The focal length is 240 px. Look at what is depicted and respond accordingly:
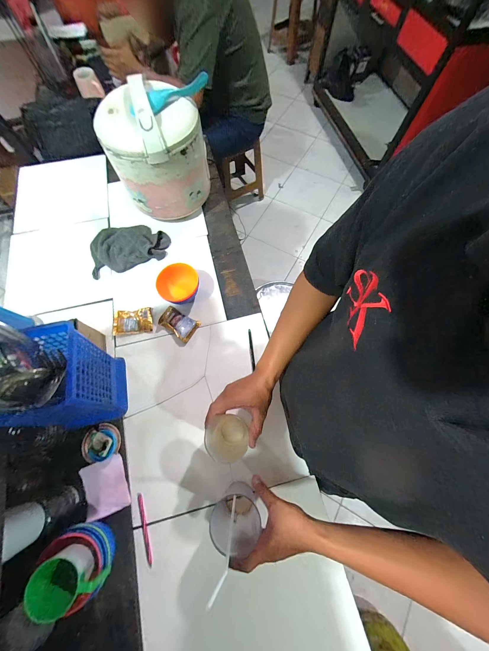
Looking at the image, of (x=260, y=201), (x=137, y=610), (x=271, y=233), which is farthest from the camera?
(x=260, y=201)

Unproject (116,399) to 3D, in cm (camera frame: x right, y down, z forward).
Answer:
(-19.2, 11.1, 35.7)

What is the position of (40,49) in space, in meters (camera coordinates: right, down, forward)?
(-0.914, -1.237, 1.066)

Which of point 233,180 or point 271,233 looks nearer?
point 271,233

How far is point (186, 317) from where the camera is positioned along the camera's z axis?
0.644 metres

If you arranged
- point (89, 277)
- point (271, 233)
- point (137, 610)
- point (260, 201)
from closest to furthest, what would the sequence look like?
point (137, 610)
point (89, 277)
point (271, 233)
point (260, 201)

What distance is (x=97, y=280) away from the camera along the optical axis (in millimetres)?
707

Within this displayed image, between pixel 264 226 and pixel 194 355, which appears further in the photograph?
pixel 264 226

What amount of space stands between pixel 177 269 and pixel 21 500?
551 mm

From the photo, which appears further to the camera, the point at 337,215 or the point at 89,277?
the point at 337,215

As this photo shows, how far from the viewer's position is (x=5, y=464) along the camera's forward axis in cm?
43.1

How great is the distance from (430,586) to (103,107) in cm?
105.2

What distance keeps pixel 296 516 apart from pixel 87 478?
1.415 feet

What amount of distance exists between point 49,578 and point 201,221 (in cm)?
88.3

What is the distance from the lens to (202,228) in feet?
2.570

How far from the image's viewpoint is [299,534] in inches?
14.55

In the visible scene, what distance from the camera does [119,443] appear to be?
535mm

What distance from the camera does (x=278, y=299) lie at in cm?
130.6

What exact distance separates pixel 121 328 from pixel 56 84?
143.2cm

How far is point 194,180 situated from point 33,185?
0.705 metres

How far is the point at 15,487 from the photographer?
0.424 metres

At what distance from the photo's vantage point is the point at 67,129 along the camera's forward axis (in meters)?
0.842

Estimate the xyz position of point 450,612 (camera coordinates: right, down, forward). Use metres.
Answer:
(0.238, 0.332, 0.276)
